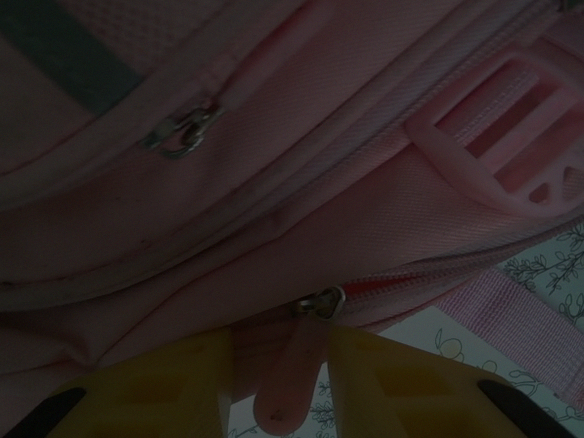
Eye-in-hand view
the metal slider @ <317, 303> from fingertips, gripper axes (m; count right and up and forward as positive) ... [+0.01, +0.01, +0.00]
